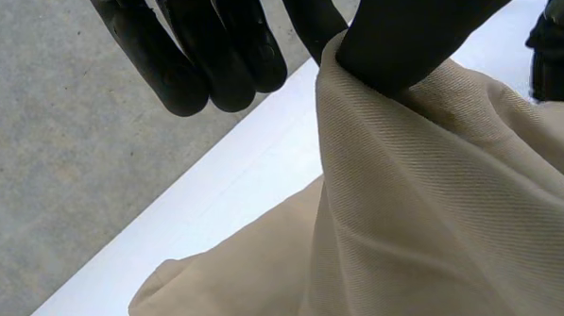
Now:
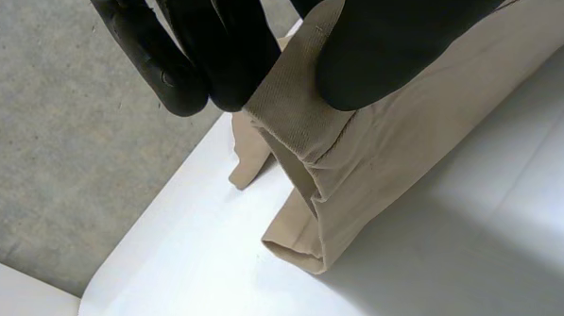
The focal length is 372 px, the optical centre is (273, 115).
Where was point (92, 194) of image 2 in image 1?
[44, 234]
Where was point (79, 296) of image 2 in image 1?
out of view
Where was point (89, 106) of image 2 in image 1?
[63, 145]
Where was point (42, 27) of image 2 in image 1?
[36, 65]
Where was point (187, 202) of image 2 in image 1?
[150, 254]
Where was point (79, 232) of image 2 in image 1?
[21, 272]
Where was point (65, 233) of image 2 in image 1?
[6, 272]
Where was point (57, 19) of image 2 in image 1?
[52, 60]
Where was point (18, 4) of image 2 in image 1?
[17, 40]
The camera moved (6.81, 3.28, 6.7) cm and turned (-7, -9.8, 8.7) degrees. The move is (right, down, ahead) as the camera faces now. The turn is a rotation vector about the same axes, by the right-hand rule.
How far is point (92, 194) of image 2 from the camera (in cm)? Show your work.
Same point in image 1: (44, 234)
Lens distortion: small
Without the rotation = (44, 234) rotated by (7, 9.8, -8.7) degrees = (144, 203)
Disparity in x = 144 - 92 = 52 px
Pixels from centre = 144 - 273 = -129 px
Depth = (focal length × move right - pixels from centre × move ahead) / disparity = (372 × 6.81 - (-129) × 6.7) / 52 = (2533.32 - (-864.3)) / 52 = 3397.62 / 52 = 65.3 cm
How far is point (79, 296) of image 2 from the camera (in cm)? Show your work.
Same point in image 1: out of view, so can't triangulate
Estimated depth ≈ 66.1 cm
